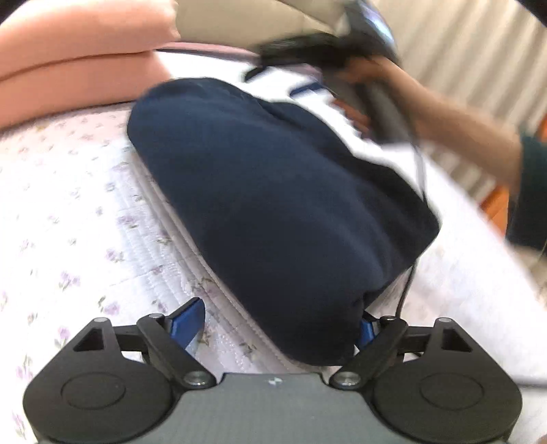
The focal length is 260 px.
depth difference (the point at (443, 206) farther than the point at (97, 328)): 49.2cm
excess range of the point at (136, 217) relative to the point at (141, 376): 13.5cm
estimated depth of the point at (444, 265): 38.3cm
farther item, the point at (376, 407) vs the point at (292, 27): The point at (292, 27)
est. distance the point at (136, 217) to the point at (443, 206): 68.9cm
